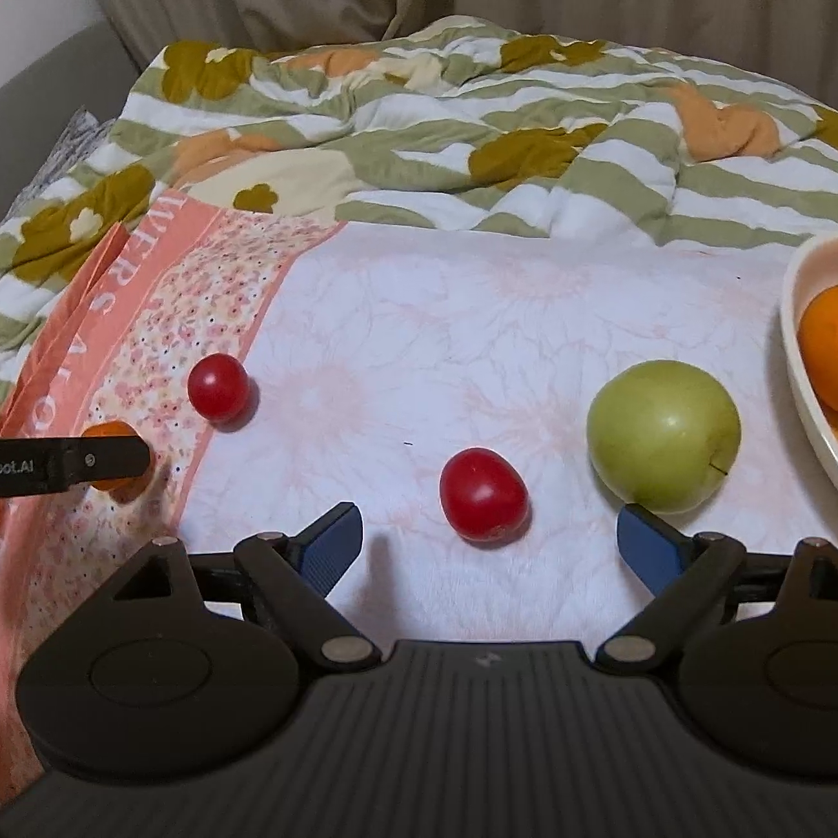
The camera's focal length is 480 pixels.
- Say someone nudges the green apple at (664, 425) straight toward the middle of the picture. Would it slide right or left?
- left
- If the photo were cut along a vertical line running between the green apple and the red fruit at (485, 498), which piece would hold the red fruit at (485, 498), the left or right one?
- left
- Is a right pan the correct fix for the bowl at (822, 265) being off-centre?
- yes
